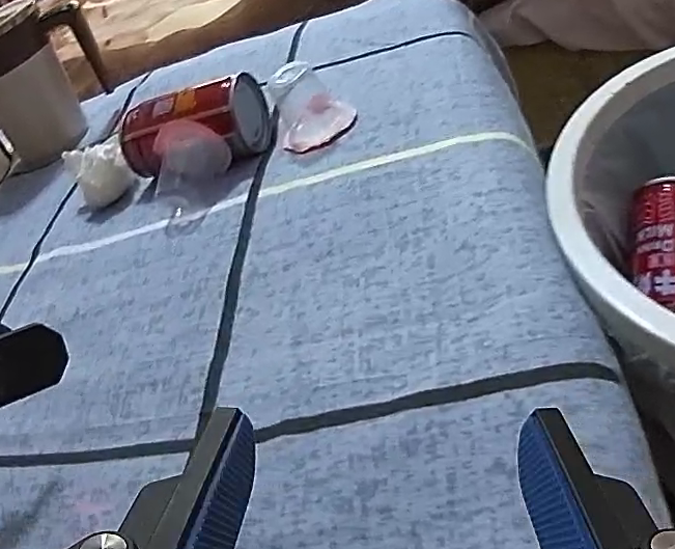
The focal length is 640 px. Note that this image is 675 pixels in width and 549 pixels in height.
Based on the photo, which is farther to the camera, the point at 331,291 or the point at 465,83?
the point at 465,83

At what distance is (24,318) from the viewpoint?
33.4 centimetres

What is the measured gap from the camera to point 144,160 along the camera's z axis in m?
0.38

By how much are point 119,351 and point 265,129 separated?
173 mm

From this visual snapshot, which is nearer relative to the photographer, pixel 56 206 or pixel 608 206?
pixel 608 206

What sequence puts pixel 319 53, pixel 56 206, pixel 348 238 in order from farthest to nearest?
pixel 319 53
pixel 56 206
pixel 348 238

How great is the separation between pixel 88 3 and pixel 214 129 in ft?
4.31

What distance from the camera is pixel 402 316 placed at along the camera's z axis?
244mm

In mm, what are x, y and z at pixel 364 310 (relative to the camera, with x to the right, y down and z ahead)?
(11, 14, 252)

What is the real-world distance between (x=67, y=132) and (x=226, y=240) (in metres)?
0.29

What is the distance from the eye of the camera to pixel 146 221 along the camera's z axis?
1.197 feet

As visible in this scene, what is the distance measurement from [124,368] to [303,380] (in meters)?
0.09

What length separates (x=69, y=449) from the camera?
0.24 metres

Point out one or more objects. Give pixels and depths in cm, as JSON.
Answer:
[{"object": "white bin", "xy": [603, 151], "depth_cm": 29.7}]

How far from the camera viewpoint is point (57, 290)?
344 mm

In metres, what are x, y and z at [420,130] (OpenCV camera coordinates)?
(0.044, -0.078, 0.337)

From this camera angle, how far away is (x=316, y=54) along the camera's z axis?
47.3cm

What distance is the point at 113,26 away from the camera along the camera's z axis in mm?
1084
